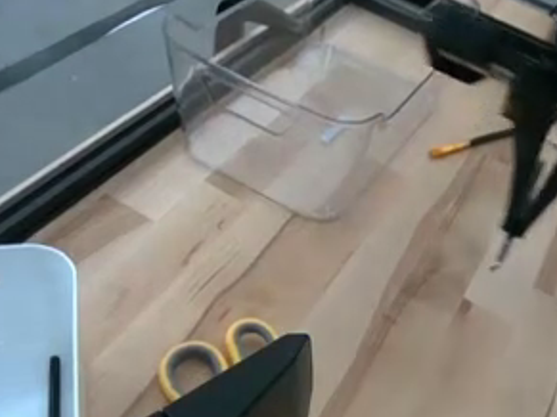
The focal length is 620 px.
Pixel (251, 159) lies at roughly 48 cm from the camera.
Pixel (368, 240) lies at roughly 48 cm from the camera.
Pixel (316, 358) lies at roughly 40 cm from the camera.
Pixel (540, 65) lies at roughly 32 cm from the camera.
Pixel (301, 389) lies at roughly 10 cm from the camera.
